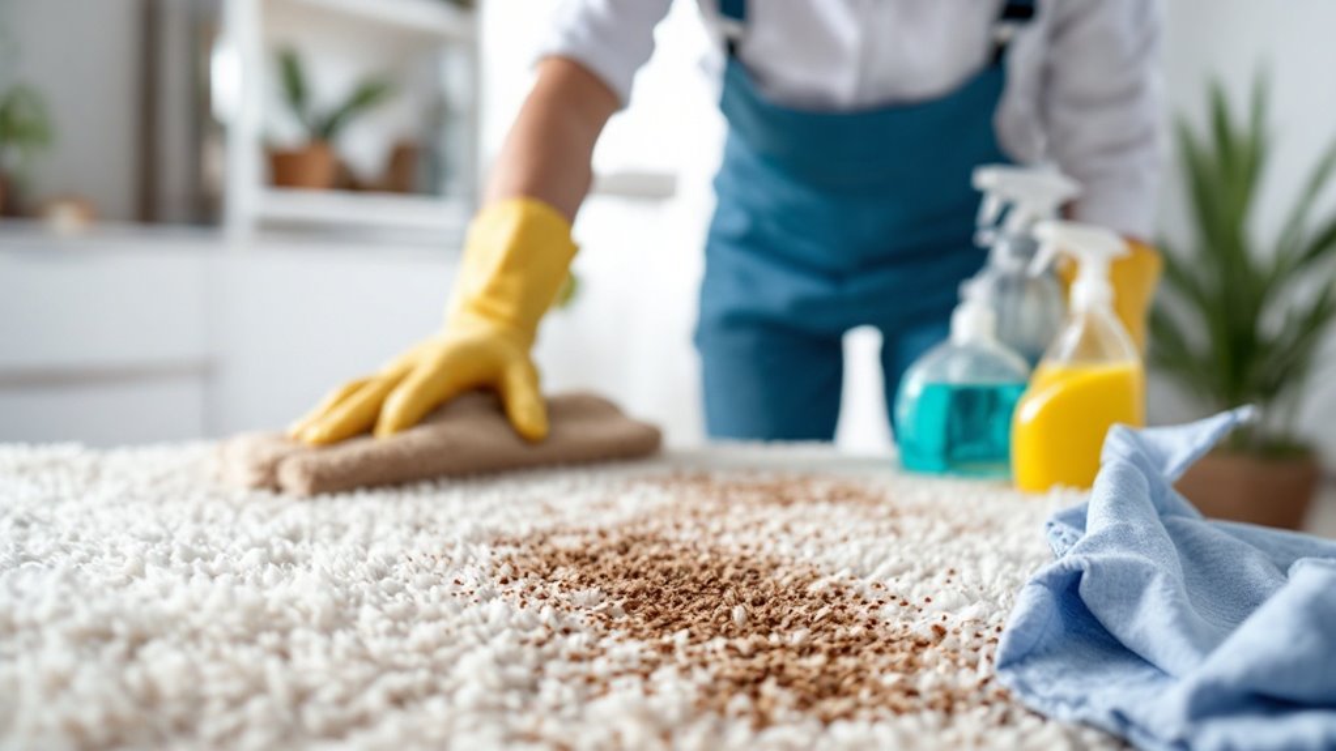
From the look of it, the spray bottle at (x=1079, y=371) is 111.0 centimeters from the camera.
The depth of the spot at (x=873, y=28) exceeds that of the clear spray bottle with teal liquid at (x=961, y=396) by 24.0 centimeters.
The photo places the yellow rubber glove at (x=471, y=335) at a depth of 120.0 centimeters.
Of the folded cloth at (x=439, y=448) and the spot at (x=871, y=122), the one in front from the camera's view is the folded cloth at (x=439, y=448).
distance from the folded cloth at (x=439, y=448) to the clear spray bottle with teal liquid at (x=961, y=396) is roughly 39.9 centimeters
